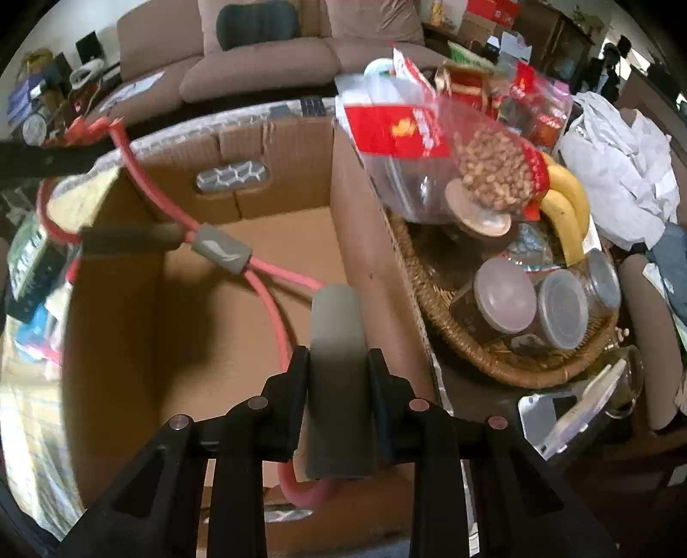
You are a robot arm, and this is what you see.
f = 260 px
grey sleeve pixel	(219,251)
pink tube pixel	(275,309)
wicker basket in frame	yes
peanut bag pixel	(494,172)
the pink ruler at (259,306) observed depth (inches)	not in the image
